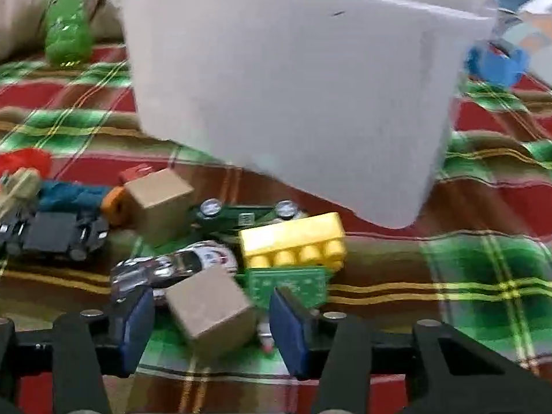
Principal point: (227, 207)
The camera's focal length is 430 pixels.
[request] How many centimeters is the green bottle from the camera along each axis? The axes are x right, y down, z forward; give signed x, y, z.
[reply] (-18.8, -20.3, 51.5)
